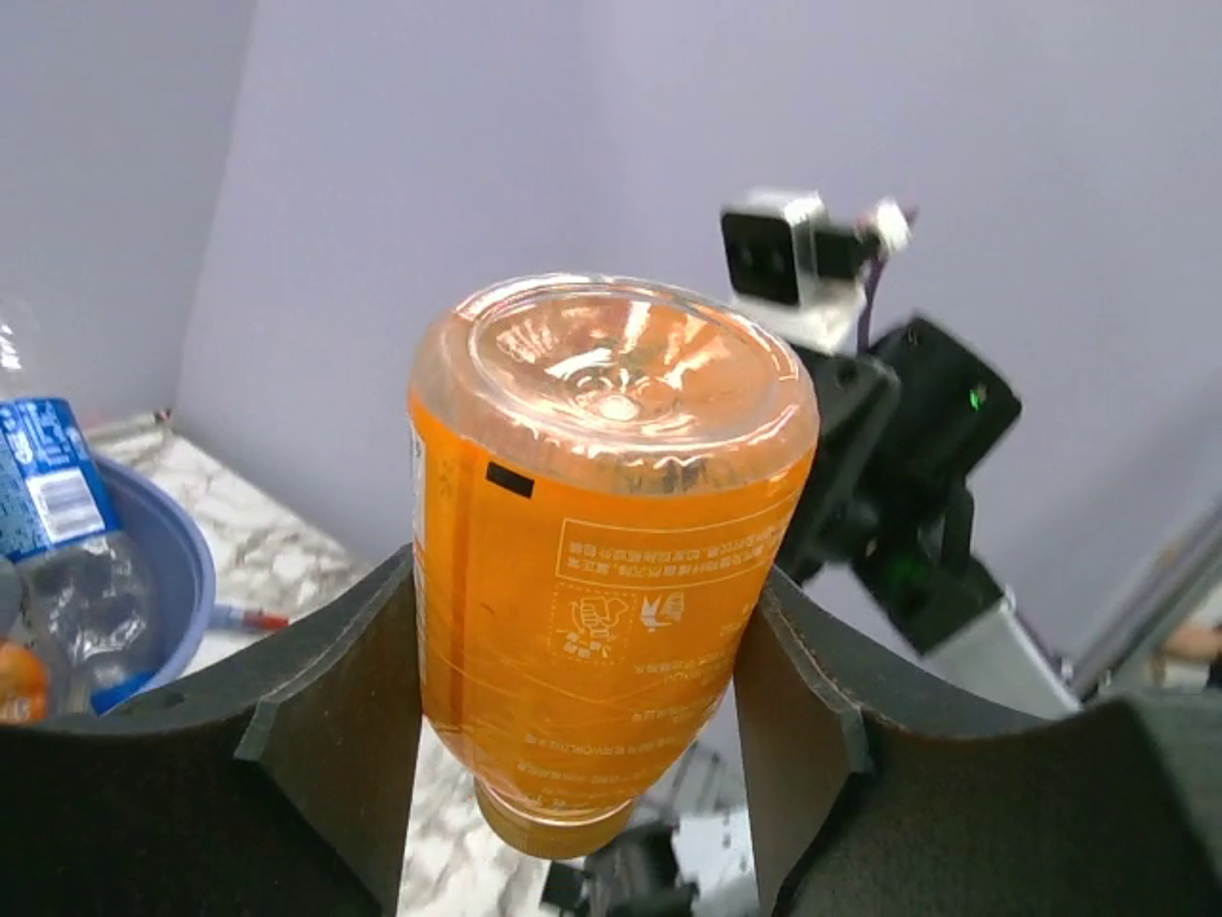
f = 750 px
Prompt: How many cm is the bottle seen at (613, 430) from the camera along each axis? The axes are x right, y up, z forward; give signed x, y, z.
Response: (0.0, 0.5, 9.3)

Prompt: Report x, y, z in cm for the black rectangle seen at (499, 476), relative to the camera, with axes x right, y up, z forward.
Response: (-1.4, -0.1, 9.0)

